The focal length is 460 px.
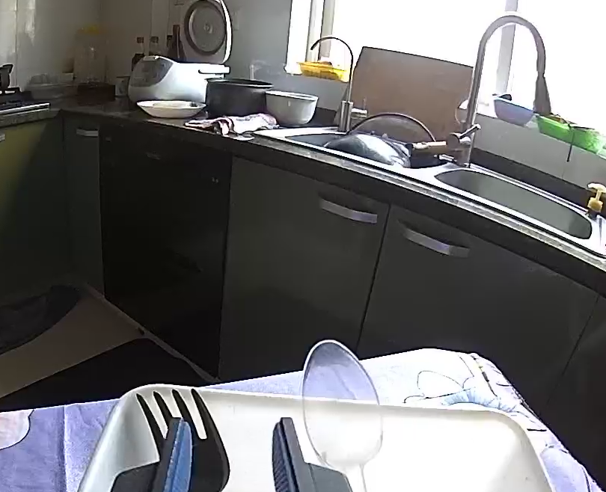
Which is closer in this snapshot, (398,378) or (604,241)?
(398,378)

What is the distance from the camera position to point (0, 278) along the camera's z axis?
4.828ft

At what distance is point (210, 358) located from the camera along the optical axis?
1308 mm

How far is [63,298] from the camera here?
1.653 metres

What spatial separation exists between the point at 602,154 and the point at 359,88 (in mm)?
743

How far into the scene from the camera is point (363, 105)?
1.348m

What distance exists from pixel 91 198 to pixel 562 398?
1503 mm

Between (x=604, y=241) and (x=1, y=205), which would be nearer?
(x=604, y=241)

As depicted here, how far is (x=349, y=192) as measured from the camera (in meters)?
0.880

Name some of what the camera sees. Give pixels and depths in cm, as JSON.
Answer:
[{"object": "white rice cooker", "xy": [170, 75], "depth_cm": 134.3}, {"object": "steel sink", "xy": [518, 198], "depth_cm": 106.6}]

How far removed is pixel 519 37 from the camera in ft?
3.858

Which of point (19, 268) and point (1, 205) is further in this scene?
point (19, 268)

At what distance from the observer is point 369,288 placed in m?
0.906

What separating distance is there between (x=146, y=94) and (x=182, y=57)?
363mm

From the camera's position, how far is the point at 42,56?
1.802 m

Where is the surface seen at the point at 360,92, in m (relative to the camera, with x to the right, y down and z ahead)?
(0.188, -0.475, 1.365)

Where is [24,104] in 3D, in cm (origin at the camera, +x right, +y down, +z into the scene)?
(-103.4, -59.5, 148.9)

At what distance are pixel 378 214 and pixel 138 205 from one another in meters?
0.789
